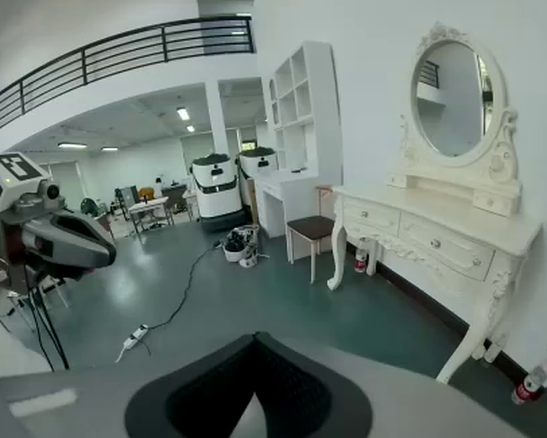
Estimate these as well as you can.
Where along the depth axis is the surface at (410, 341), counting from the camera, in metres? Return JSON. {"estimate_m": 1.10}
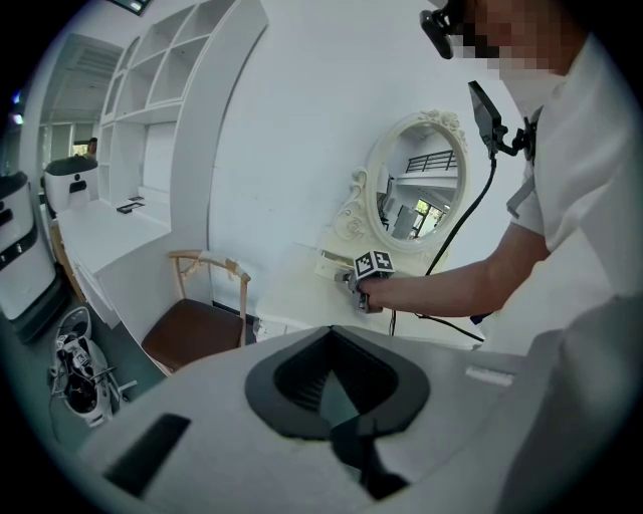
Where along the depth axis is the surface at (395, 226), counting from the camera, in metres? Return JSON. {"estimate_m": 0.79}
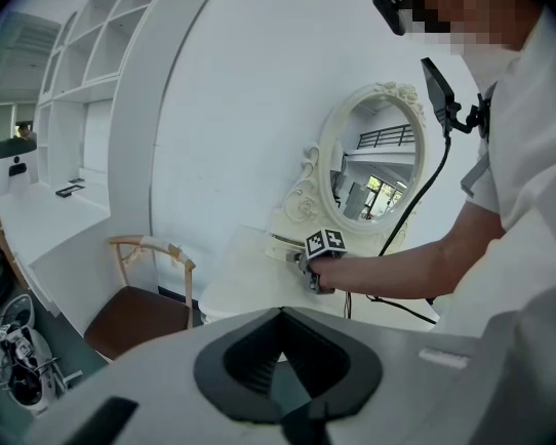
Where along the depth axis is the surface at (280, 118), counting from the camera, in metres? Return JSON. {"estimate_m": 0.60}
